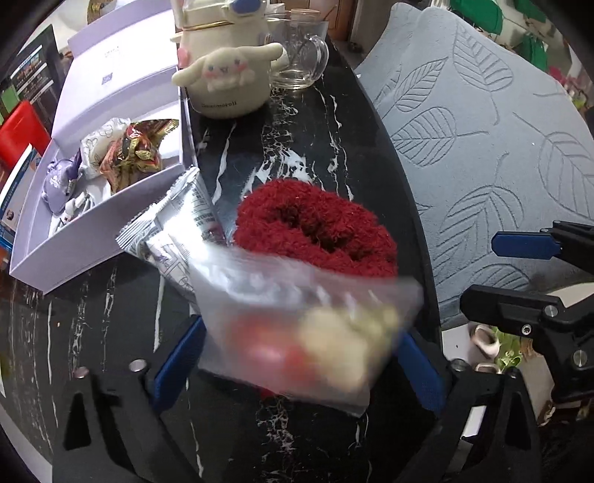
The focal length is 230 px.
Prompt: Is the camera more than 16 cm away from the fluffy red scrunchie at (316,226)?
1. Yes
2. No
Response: 2. No

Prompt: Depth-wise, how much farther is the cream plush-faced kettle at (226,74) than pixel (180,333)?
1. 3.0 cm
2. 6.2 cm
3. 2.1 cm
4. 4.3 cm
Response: 2. 6.2 cm

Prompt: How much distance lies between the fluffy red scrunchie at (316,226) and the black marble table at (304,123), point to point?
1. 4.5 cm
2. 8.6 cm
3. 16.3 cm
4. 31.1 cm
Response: 3. 16.3 cm

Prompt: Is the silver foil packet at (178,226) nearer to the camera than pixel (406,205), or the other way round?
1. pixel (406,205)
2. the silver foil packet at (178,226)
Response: 2. the silver foil packet at (178,226)

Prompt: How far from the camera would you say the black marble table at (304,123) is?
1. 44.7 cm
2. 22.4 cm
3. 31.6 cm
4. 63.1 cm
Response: 2. 22.4 cm

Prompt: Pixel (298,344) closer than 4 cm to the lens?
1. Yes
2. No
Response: 2. No

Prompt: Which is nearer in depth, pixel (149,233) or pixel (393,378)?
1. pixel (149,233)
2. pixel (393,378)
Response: 1. pixel (149,233)

